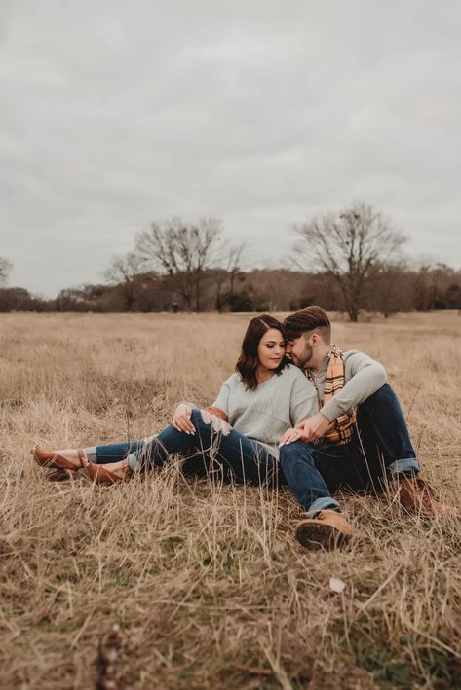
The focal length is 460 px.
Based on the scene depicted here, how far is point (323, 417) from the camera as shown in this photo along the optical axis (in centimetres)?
261

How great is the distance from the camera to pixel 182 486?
292cm

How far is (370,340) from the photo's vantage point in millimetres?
12430

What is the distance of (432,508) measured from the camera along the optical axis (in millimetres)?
2523

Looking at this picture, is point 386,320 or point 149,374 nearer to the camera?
point 149,374

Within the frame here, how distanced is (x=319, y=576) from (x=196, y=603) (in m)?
0.54

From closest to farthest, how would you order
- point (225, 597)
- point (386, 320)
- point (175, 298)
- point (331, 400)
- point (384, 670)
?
point (384, 670), point (225, 597), point (331, 400), point (386, 320), point (175, 298)

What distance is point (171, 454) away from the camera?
9.44 feet

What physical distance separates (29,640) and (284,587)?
96 centimetres

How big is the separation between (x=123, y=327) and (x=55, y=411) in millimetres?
11464

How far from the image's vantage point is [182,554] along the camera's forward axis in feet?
7.06

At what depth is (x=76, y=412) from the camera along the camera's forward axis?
4.68 m

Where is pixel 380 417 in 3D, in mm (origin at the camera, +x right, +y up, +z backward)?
(859, -418, -2650)

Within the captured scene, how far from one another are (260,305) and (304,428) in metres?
37.2

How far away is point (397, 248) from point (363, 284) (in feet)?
9.79

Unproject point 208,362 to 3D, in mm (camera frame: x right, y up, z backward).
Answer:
(-339, -265, -6992)

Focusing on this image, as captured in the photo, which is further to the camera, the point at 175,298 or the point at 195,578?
the point at 175,298

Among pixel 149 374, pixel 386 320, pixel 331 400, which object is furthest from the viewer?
pixel 386 320

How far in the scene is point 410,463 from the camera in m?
2.61

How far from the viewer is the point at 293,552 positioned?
2.15 metres

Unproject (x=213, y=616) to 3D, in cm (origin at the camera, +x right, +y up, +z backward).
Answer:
(-6, -102, -174)

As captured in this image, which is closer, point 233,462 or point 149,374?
point 233,462

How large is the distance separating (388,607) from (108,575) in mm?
1140
